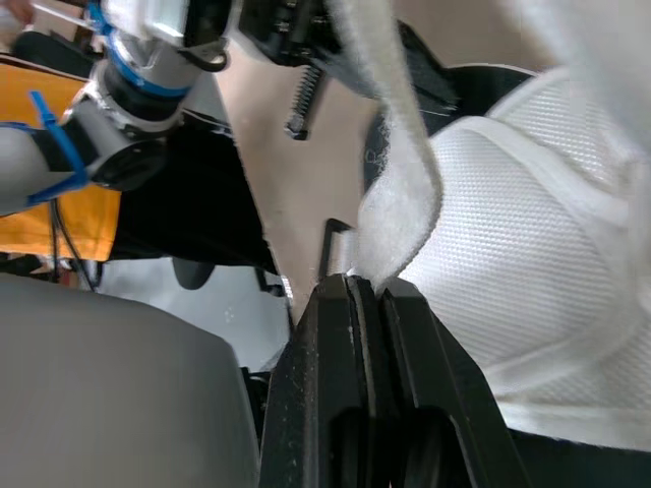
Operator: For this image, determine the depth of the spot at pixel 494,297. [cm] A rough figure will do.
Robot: 14
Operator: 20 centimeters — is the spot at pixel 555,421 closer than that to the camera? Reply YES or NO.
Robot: YES
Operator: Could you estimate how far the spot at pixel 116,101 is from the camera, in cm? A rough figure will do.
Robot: 27
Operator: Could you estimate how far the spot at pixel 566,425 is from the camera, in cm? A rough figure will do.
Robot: 12
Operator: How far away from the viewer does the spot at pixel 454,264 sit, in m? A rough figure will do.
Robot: 0.16
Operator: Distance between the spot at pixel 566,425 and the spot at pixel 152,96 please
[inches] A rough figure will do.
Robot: 11
